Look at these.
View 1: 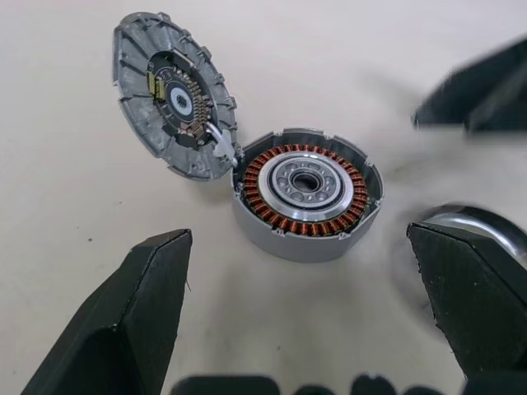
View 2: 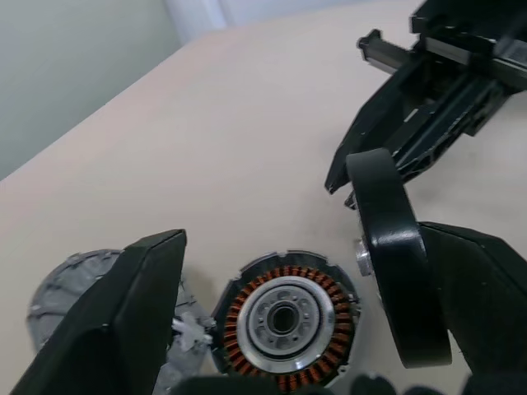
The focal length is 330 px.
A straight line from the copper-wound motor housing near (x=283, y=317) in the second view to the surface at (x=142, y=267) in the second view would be 13.1 cm long.
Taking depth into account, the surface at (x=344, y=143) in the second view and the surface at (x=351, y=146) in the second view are 0.4 cm apart.
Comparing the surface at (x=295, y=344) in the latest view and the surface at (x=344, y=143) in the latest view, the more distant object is the surface at (x=295, y=344) in the latest view.
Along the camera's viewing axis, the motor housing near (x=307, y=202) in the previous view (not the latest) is 18.5 cm out.
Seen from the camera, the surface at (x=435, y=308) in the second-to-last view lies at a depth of 9.0 cm.
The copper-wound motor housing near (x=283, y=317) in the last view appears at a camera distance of 18.6 cm.
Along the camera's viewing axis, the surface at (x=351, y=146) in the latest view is 14.2 cm out.
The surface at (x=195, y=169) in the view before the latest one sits 16.2 cm from the camera.
